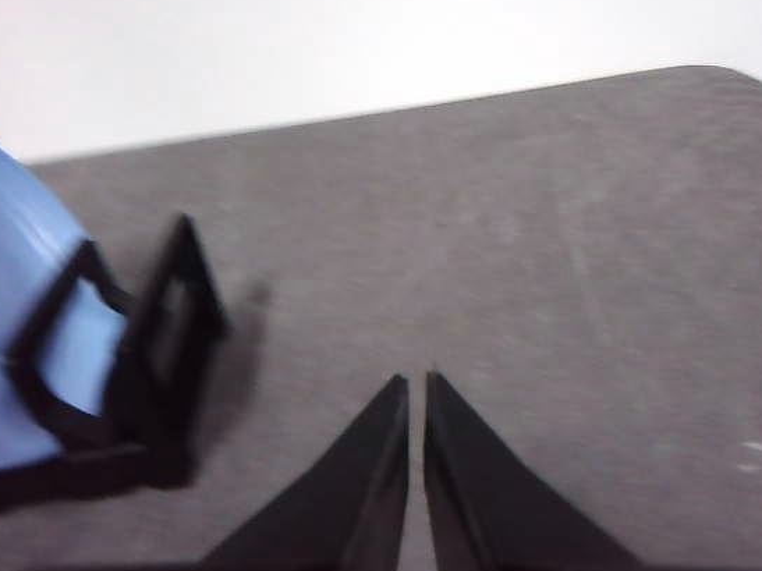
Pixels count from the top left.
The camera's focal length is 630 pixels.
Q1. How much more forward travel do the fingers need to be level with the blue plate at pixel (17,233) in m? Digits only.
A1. 0.217

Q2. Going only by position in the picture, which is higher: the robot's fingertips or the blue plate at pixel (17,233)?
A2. the blue plate at pixel (17,233)

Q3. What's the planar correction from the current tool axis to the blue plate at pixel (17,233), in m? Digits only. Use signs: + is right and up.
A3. (-0.215, -0.046)

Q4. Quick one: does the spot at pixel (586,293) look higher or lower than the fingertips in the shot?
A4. higher

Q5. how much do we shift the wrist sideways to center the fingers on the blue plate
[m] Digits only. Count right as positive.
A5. -0.215

